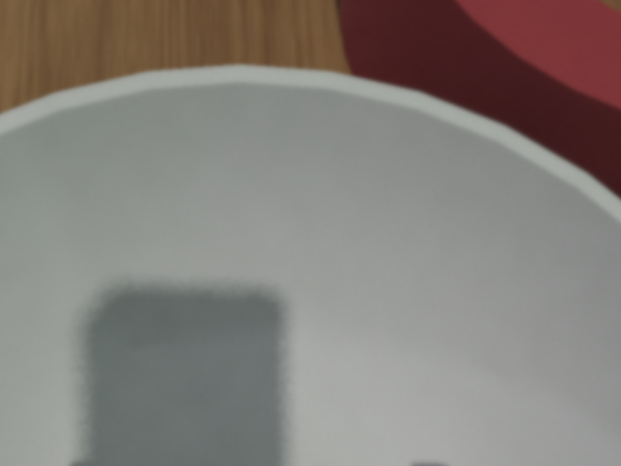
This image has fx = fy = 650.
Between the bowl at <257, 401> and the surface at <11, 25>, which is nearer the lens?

Should be the bowl at <257, 401>.

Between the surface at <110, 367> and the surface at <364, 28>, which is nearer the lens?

Should be the surface at <110, 367>.

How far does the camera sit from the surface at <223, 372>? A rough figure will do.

Somewhere near 13 cm.

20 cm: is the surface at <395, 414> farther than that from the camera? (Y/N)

N.

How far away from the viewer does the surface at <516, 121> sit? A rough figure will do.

About 12 cm.

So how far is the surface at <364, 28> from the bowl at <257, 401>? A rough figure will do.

My estimate is 8 cm.

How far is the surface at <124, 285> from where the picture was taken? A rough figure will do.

That's 12 cm.

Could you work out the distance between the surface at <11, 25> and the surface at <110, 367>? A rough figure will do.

Best guess: 9 cm.

